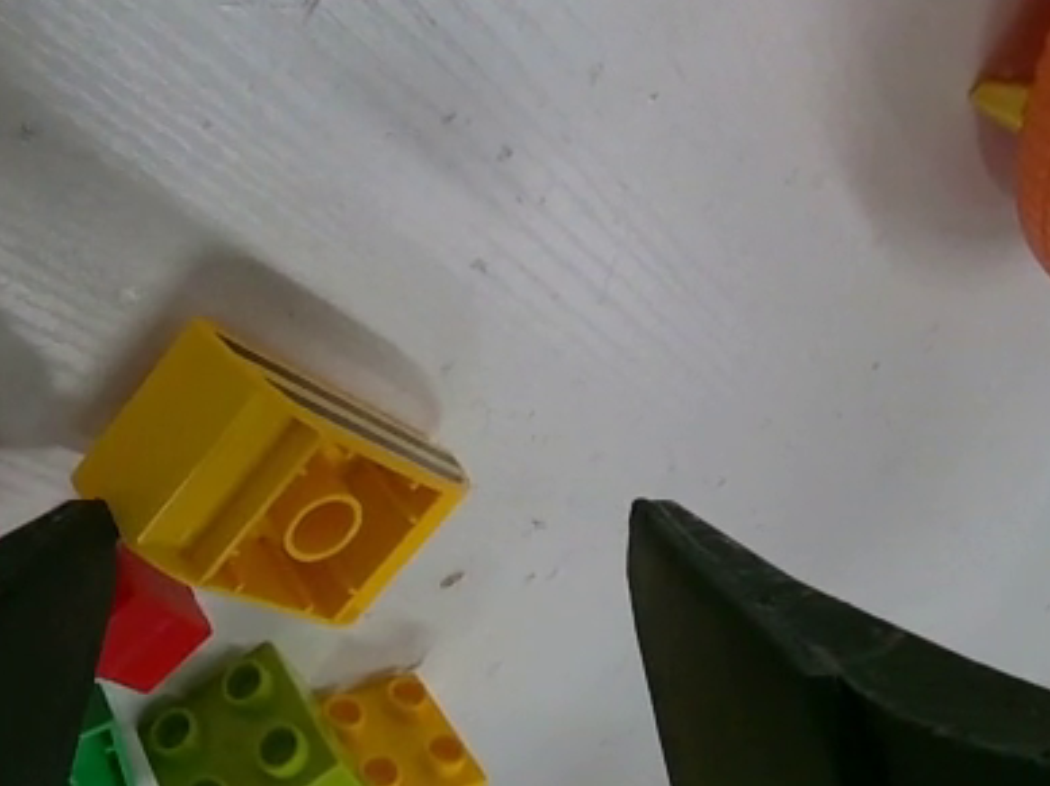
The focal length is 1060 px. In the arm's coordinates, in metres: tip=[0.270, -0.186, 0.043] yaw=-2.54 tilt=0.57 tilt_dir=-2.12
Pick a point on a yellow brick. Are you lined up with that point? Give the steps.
Yellow brick: pixel (387, 722)
Spot straight below the gripper: (325, 474)
Offset right in the picture: about 0.016 m
Offset up in the picture: about -0.088 m
Picture right, in the arm's axes = (cos(yaw), sin(yaw)) = (cos(-2.54), sin(-2.54)) = (-0.824, -0.566)
Picture up, in the arm's axes = (-sin(yaw), cos(yaw)) = (0.566, -0.824)
Move = offset right * picture right + offset up * picture up = 0.016 * (-0.824, -0.566) + (-0.088) * (0.566, -0.824) = (-0.063, 0.063) m
Target = tip + move = (0.270, -0.186) + (-0.063, 0.063) = (0.207, -0.123) m
Distance to move = sqrt((-0.063)^2 + 0.063^2) = 0.089 m
Lined up (within 0.02 m)? 0.089 >= 0.02, so no
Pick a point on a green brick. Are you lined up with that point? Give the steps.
Green brick: pixel (255, 781)
Spot straight below the gripper: (325, 474)
Offset right in the picture: about -0.019 m
Offset up in the picture: about -0.065 m
Picture right, in the arm's axes = (cos(yaw), sin(yaw)) = (cos(-2.54), sin(-2.54)) = (-0.824, -0.566)
Picture up, in the arm's axes = (-sin(yaw), cos(yaw)) = (0.566, -0.824)
Move = offset right * picture right + offset up * picture up = -0.019 * (-0.824, -0.566) + (-0.065) * (0.566, -0.824) = (-0.021, 0.064) m
Target = tip + move = (0.270, -0.186) + (-0.021, 0.064) = (0.249, -0.122) m
Distance to move = sqrt((-0.021)^2 + 0.064^2) = 0.067 m
Lined up (within 0.02 m)? 0.067 >= 0.02, so no
